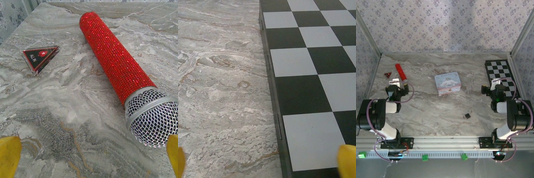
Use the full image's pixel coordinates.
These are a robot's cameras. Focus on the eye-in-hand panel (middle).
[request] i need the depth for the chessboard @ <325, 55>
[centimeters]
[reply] 17.0cm.
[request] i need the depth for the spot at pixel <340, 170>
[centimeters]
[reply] 9.2cm.
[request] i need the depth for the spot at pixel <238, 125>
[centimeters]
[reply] 16.0cm.
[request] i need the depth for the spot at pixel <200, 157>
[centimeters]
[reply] 13.9cm.
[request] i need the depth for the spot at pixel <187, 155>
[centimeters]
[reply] 13.9cm.
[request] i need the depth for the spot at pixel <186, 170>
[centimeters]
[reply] 13.2cm.
